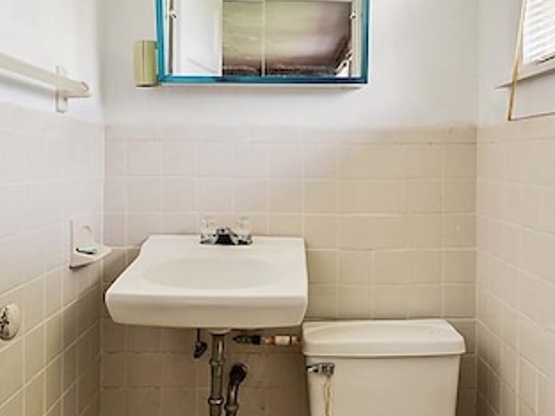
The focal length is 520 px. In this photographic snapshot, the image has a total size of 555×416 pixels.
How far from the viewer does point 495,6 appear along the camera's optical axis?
1.54 metres

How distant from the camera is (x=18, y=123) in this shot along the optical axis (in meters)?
1.15

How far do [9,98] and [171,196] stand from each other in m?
0.67

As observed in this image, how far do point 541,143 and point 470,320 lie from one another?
0.70 meters

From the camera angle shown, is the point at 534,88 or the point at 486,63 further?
the point at 486,63

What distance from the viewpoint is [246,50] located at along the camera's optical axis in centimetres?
166

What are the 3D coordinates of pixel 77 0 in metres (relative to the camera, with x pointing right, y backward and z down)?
(-0.57, -1.48, -0.60)

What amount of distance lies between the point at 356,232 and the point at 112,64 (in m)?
0.98

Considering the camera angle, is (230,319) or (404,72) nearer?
(230,319)

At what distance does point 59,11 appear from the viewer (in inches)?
53.8

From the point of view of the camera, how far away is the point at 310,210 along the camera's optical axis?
1.70m

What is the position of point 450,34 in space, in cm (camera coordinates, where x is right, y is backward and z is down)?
(58, -168, -58)

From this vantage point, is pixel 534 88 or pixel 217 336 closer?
pixel 534 88

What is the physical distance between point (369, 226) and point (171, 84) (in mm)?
793

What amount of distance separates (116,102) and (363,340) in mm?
1088

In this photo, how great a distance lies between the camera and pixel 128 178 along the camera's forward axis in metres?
1.71

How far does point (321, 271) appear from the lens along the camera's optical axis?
171 cm

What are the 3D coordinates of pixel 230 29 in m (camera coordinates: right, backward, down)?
(-0.15, -1.66, -0.58)

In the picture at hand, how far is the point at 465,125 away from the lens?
66.6 inches

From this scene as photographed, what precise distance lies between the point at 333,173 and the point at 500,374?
0.79 meters

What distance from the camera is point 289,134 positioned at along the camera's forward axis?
169 centimetres
